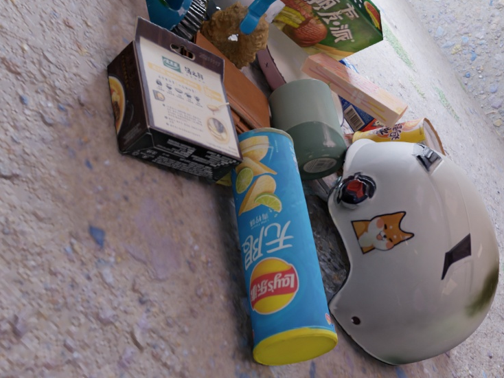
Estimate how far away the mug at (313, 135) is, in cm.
80.1
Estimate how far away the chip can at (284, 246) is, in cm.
58.1
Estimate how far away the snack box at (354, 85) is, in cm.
92.6
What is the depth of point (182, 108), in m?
0.57
